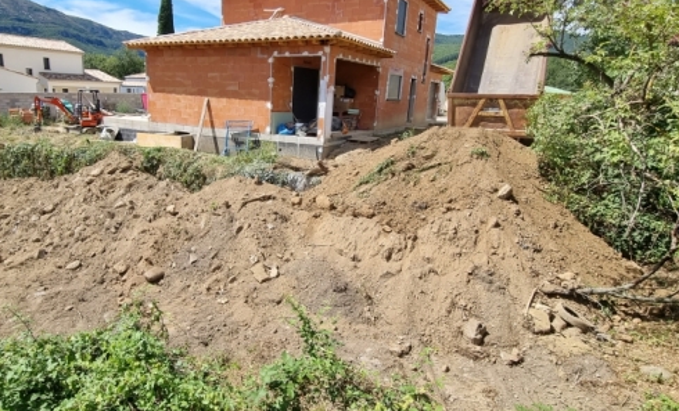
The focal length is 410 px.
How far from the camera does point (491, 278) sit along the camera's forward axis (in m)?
6.25

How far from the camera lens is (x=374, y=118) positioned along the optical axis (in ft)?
49.7

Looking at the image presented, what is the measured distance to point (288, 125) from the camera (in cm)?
1234

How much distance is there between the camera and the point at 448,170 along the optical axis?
803 cm

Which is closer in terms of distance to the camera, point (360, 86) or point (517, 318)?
point (517, 318)

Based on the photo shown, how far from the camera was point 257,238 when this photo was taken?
7.22 meters

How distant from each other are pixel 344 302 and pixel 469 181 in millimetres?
3199

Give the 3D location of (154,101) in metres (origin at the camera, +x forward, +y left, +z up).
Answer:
(13.04, 6.17, 3.46)

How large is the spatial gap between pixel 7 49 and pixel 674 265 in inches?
1857

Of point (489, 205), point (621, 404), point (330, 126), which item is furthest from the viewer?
point (330, 126)

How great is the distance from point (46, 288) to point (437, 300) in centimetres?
685

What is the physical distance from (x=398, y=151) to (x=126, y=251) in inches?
231

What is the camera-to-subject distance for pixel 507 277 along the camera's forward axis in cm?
626

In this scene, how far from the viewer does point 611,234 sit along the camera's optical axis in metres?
7.64

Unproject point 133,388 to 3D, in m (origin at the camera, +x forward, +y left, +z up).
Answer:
(3.19, 1.65, -1.46)

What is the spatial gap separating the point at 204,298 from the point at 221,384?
8.80 ft

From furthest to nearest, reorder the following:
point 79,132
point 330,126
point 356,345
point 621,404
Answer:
point 79,132
point 330,126
point 356,345
point 621,404

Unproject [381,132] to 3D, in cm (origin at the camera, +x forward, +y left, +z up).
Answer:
(1550, -149, 273)

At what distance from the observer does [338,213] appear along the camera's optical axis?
763 cm

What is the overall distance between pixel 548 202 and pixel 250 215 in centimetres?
540

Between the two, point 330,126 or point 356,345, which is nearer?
point 356,345

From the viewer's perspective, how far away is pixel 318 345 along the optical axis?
14.3 feet

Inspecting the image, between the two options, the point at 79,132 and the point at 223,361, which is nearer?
the point at 223,361
